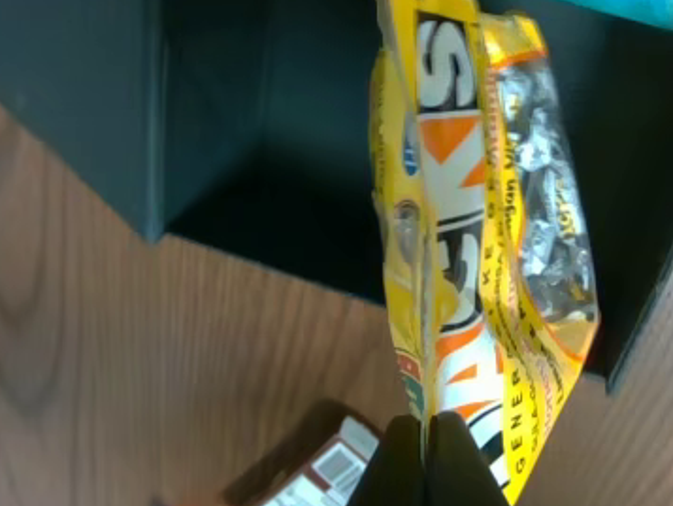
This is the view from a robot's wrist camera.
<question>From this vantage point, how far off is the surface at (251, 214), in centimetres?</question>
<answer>26.3 cm</answer>
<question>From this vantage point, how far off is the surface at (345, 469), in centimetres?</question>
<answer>35.0 cm</answer>
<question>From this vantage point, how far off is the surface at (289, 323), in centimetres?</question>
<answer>35.2 cm</answer>
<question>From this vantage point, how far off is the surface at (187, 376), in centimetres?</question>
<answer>40.4 cm</answer>
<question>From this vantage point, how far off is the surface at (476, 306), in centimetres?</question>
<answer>11.1 cm</answer>
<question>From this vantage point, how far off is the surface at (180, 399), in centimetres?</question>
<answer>41.7 cm</answer>
